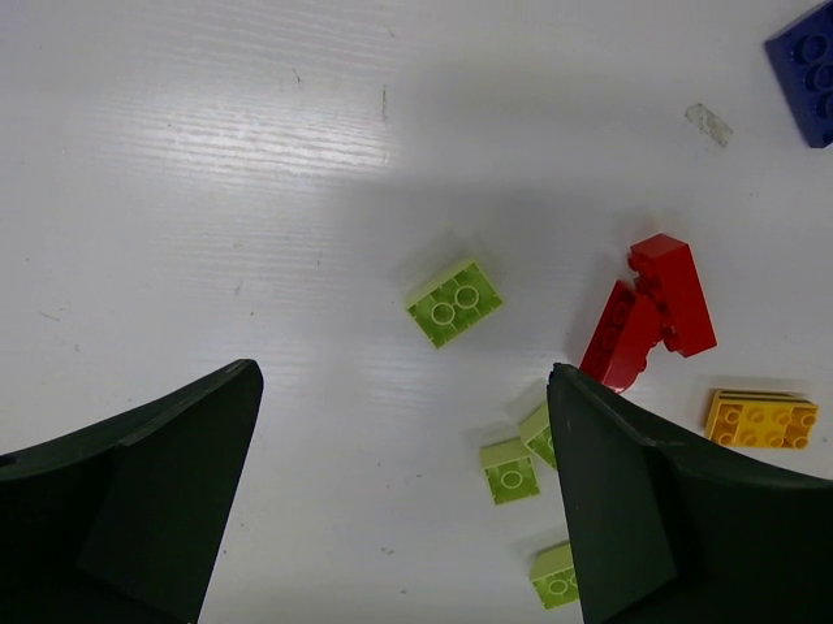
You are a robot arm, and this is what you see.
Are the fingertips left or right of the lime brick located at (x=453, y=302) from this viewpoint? Left.
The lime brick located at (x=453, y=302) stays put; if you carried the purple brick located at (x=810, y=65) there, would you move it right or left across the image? Left.
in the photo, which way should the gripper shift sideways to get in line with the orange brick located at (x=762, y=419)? Right.
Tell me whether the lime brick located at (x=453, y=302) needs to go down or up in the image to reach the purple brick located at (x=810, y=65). Up.
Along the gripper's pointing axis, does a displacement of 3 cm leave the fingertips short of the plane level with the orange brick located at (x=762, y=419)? Yes.
